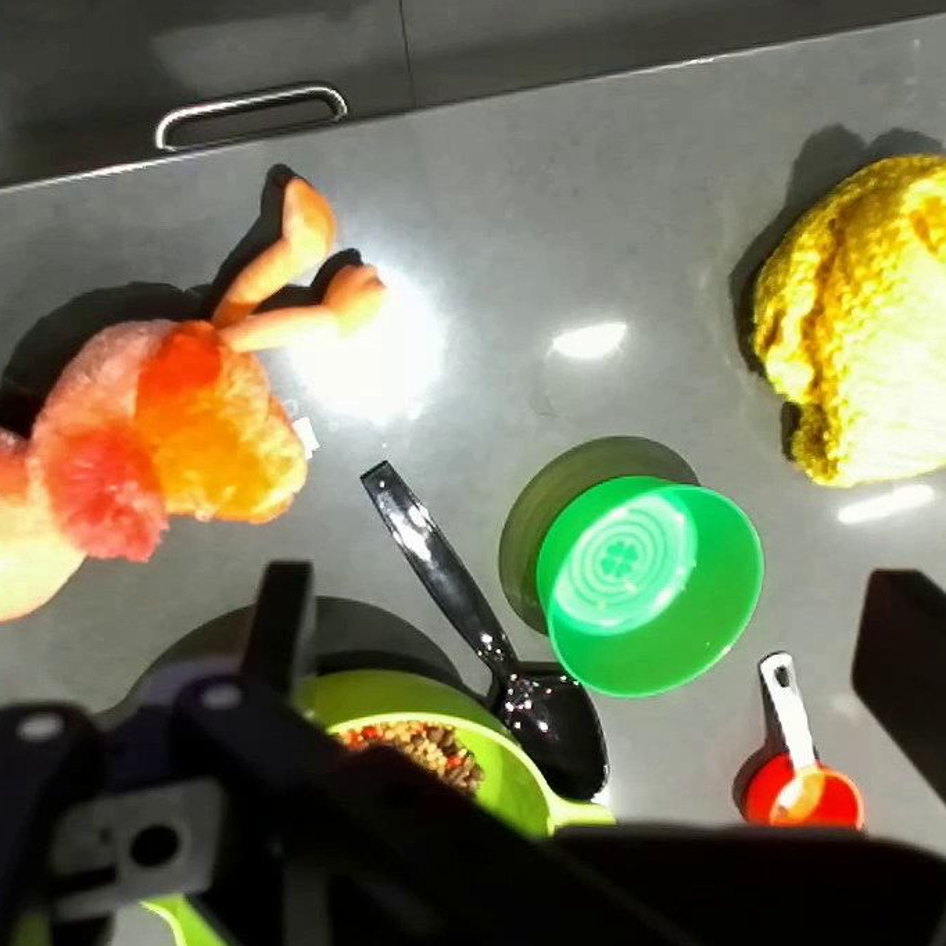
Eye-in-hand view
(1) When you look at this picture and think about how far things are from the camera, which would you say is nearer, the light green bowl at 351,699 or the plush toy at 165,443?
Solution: the plush toy
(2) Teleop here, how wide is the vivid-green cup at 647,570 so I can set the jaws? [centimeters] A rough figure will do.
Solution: 12 cm
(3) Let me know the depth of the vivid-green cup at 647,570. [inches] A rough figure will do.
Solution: 22 in
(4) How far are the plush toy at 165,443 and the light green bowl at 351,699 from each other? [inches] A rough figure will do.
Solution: 6 in
